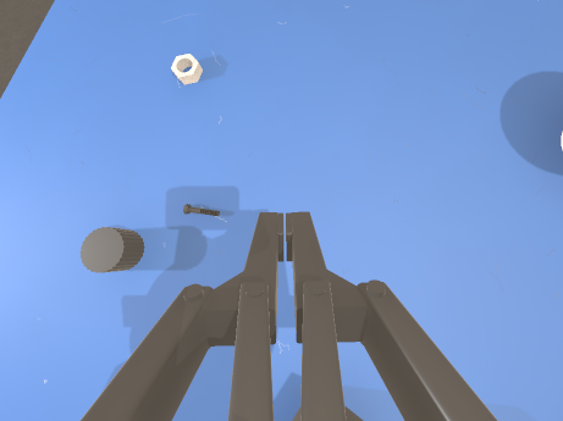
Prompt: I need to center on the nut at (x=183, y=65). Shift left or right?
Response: left

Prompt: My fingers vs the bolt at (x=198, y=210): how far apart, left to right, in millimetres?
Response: left by 60

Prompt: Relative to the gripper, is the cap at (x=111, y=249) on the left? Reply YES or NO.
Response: YES

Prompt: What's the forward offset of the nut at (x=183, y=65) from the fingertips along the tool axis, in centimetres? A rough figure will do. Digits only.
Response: 15

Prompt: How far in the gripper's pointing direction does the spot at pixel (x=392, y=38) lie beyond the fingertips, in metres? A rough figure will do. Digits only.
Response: 0.15

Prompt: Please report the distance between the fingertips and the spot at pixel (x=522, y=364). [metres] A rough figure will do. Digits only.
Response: 0.18

